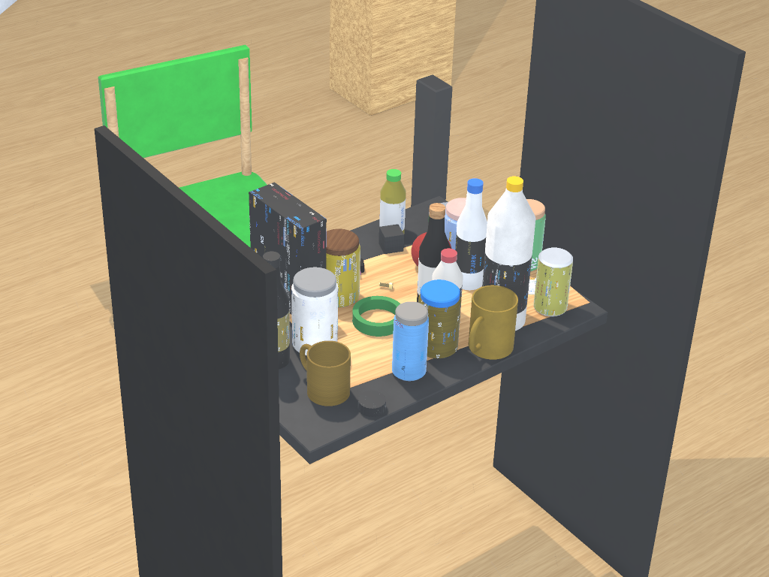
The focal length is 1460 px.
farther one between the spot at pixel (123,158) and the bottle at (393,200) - The bottle at (393,200)
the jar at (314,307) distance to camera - 2.64 meters
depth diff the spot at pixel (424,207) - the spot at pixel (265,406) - 0.78 meters
